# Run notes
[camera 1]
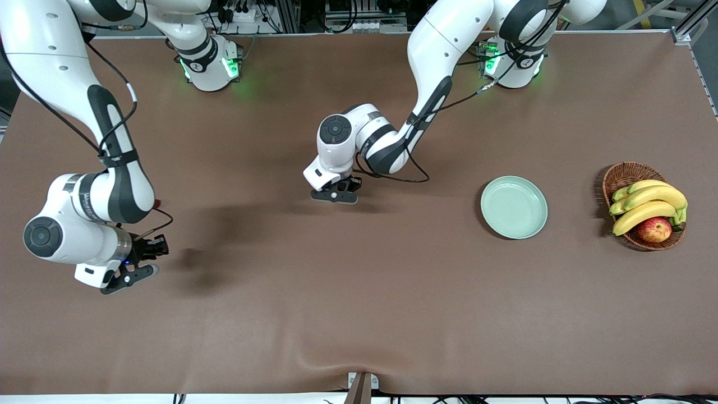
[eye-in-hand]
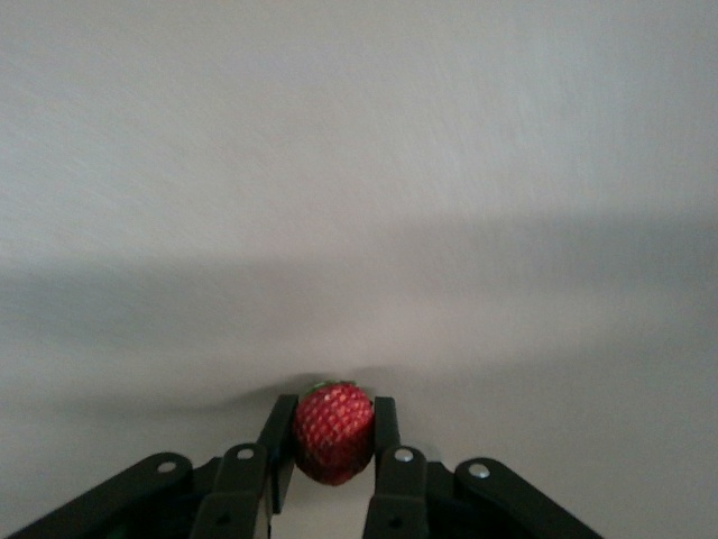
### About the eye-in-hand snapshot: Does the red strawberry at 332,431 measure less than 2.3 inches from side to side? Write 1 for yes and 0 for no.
1

